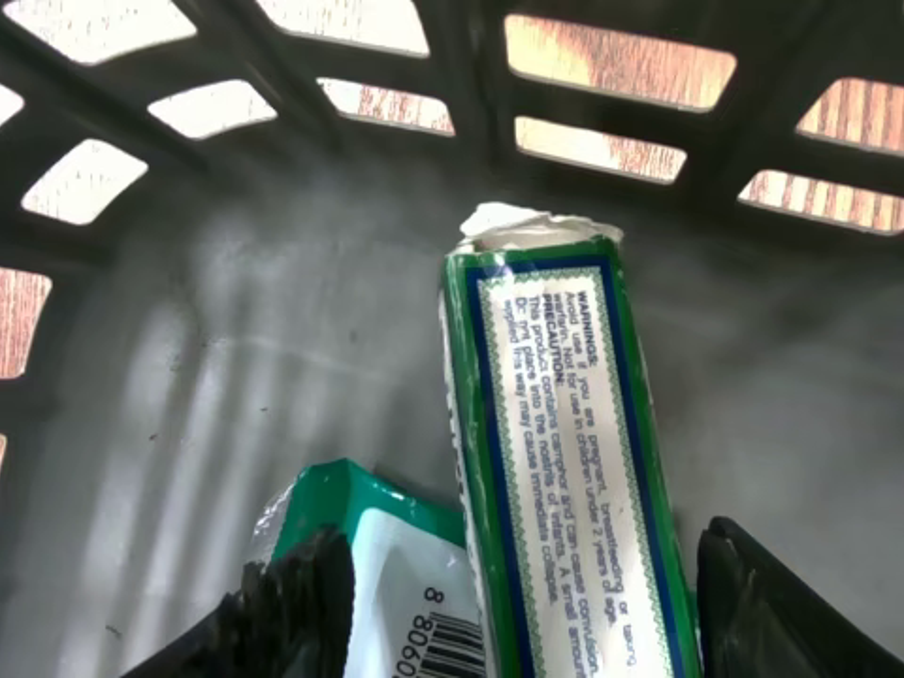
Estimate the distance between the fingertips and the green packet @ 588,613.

I'd put it at 2.0 cm.

